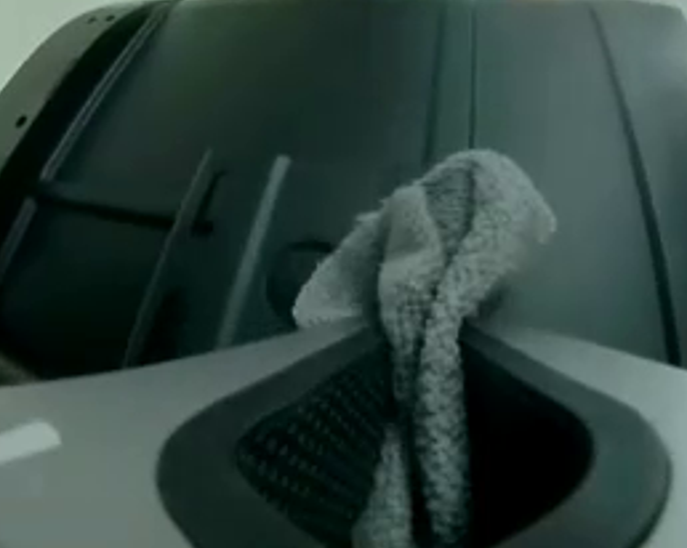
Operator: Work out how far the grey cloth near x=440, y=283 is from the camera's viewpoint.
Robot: 4.1 inches.
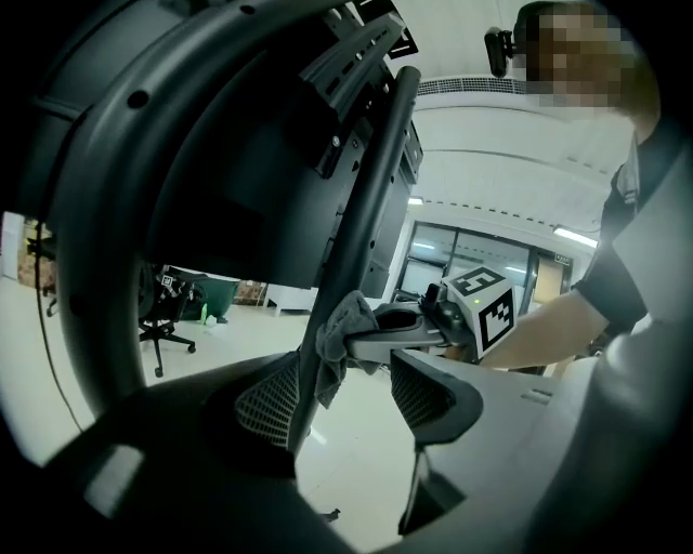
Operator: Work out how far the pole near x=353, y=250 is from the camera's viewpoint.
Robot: 7.3 inches.
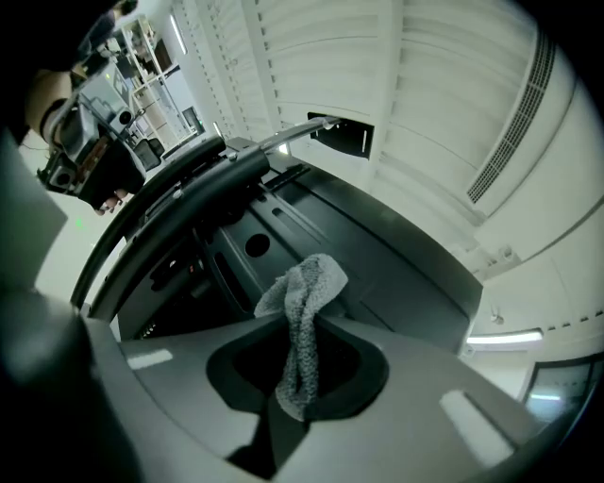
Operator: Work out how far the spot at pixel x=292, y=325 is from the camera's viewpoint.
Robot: 3.6 inches.
